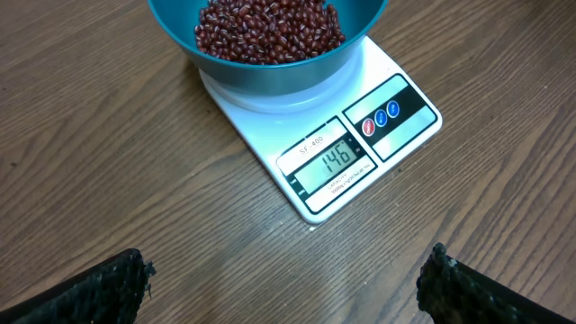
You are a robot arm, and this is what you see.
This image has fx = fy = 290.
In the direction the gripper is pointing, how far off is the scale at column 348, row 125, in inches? approximately 6.5 in
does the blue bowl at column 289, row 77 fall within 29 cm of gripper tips yes
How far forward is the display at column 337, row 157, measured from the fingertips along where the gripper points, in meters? approximately 0.146 m
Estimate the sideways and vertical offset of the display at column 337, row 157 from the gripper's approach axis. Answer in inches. right: 1.6 in, down: 1.2 in
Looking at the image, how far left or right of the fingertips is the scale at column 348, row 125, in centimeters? right: 5.1 cm
